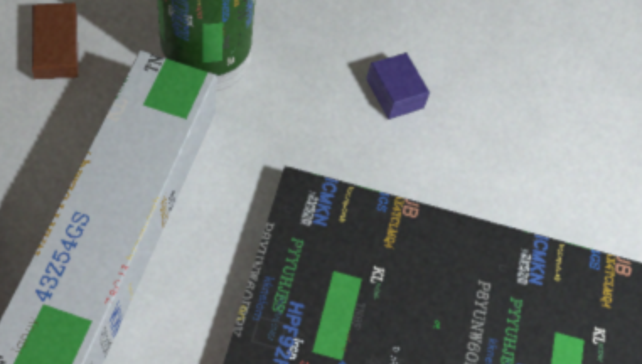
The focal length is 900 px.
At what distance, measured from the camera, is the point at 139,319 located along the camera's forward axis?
439 millimetres

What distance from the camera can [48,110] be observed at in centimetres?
49.1

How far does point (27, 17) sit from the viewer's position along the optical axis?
1.707 ft

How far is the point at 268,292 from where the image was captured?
0.439 metres

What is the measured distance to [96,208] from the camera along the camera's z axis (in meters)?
0.425

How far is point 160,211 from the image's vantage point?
44.4 cm

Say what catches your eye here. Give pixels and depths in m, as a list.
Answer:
- block (398,85): 0.506 m
- box (95,251): 0.414 m
